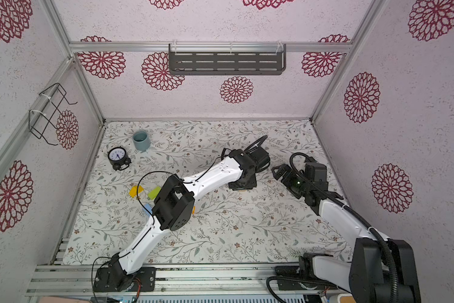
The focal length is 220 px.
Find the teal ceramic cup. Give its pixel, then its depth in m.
(141, 142), 1.064 m
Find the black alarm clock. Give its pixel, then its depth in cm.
(118, 156), 105.0 cm
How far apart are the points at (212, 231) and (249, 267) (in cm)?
17.7
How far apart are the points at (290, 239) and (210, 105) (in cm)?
73.8
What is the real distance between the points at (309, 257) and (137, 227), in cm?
60.1
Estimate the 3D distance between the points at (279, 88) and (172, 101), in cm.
55.4
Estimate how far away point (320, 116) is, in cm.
123.8
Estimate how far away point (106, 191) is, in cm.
96.6
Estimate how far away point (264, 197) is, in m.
0.950
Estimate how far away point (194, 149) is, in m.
1.116
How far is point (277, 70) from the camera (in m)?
0.954
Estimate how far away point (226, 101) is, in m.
1.214
